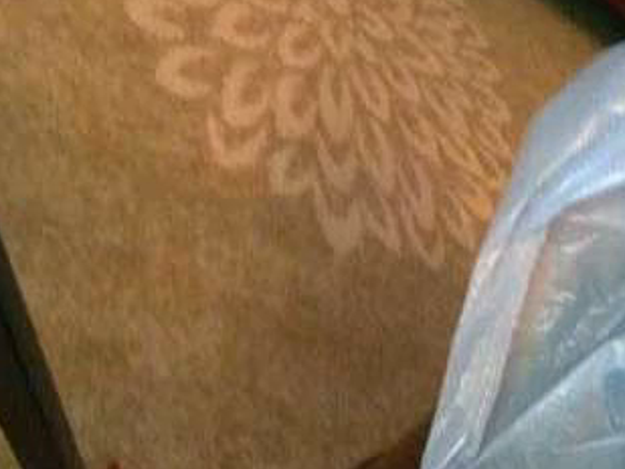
Q1. For this image, determine the depth of point x=156, y=399. (Unit: meters)
A1. Approx. 0.389 m

Q2. For this image, determine the depth of point x=263, y=431. (Unit: meters)
A2. Approx. 0.415 m

Q3. For this image, determine the depth of point x=482, y=415. (Unit: meters)
A3. Approx. 0.202 m

